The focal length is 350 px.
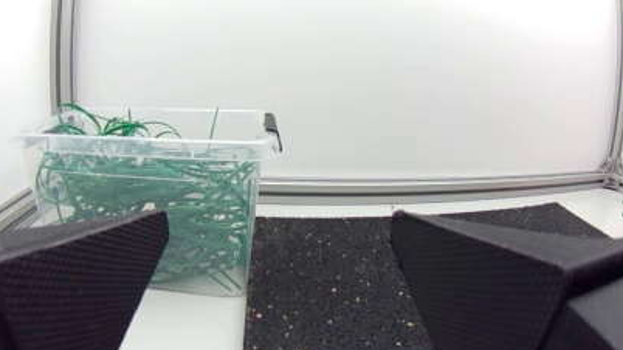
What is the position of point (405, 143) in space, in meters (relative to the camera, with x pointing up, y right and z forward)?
(0.058, 0.182, 0.661)

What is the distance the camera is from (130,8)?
20.39 inches

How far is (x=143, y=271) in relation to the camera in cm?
9.8

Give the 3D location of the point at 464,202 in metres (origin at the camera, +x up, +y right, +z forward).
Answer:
(-0.061, 0.307, 0.661)

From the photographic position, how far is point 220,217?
0.318 m

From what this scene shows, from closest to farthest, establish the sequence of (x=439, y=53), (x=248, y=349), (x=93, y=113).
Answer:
(x=248, y=349) → (x=93, y=113) → (x=439, y=53)

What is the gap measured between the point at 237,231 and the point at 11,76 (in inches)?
17.01

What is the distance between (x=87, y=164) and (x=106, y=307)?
0.256 m

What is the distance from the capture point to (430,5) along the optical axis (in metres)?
0.580

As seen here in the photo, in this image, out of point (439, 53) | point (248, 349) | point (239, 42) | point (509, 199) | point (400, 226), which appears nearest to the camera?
point (400, 226)

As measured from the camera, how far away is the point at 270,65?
0.585 metres

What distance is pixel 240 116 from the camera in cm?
44.8

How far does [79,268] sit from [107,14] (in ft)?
2.075

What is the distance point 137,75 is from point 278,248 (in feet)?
1.317

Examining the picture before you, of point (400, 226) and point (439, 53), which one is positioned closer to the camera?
point (400, 226)

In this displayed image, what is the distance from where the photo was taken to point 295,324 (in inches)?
12.22

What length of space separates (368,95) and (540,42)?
43.9 centimetres

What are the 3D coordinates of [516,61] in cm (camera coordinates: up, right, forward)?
(22.7, 44.9, 63.6)

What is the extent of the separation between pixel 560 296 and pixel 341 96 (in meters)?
0.592

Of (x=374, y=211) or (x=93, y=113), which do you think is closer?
(x=93, y=113)

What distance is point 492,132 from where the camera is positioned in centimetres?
67.9

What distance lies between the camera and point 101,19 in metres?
0.515

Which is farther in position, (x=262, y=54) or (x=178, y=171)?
(x=262, y=54)
